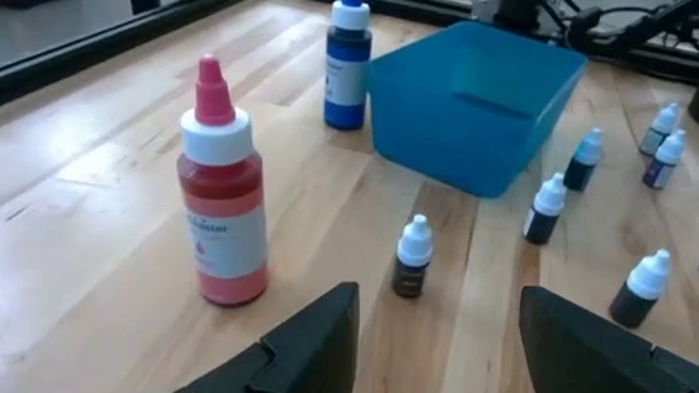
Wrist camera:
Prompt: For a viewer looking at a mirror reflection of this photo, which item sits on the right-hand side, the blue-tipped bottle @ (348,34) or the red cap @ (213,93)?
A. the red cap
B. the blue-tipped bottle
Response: A

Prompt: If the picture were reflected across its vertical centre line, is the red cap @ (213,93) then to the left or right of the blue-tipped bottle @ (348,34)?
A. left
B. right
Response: B

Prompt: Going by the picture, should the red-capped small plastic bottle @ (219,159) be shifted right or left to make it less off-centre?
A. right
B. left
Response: A

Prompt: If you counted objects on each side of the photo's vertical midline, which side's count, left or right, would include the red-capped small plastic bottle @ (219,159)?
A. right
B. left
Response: B

